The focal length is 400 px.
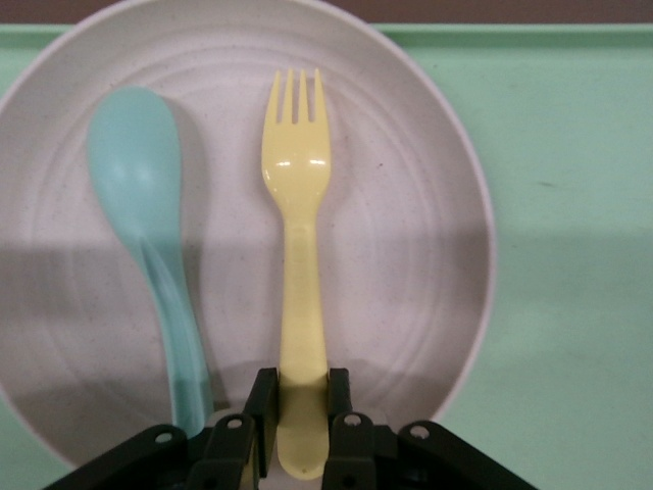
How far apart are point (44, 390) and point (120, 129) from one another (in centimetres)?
10.5

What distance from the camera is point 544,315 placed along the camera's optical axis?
0.567 ft

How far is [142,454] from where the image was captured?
0.333ft

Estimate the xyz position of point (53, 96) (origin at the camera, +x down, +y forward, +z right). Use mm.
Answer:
(-56, 147, -103)

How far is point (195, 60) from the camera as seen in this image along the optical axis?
0.157 metres

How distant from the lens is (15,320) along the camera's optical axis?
5.92 inches

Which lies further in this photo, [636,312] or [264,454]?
[636,312]

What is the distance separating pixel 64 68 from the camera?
0.470ft

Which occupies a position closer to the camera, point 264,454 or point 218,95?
point 264,454

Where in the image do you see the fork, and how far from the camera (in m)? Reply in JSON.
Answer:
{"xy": [295, 204], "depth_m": 0.161}

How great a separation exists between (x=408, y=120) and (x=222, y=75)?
0.077 metres

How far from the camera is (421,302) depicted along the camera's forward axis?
17.1cm

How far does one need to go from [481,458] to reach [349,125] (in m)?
0.127

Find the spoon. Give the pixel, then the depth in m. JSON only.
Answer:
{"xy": [138, 162], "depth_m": 0.146}

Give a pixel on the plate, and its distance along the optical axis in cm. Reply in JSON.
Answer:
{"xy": [409, 256], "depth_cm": 17.0}

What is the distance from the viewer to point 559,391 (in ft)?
0.575

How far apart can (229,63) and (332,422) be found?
139 mm

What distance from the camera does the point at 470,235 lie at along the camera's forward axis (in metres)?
0.161

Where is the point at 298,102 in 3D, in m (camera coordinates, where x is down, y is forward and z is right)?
(-0.058, 0.159, -0.012)
